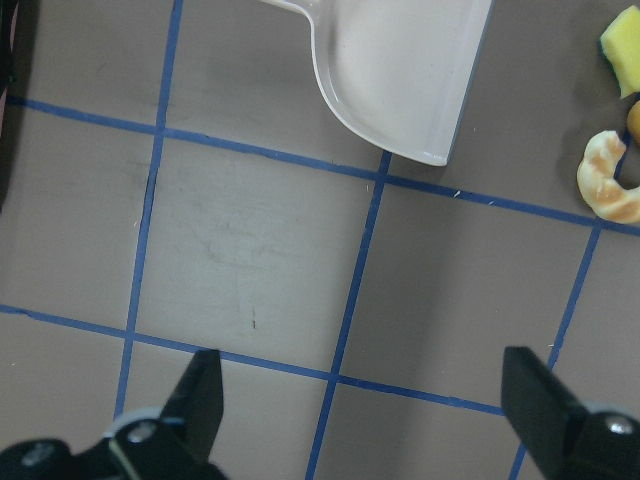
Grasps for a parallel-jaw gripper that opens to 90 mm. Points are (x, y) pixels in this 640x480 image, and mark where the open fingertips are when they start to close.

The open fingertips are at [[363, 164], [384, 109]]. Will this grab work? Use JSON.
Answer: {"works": true}

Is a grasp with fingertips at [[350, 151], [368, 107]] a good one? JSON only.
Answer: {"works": true}

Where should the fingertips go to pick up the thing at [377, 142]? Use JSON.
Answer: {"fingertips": [[370, 155], [388, 121]]}

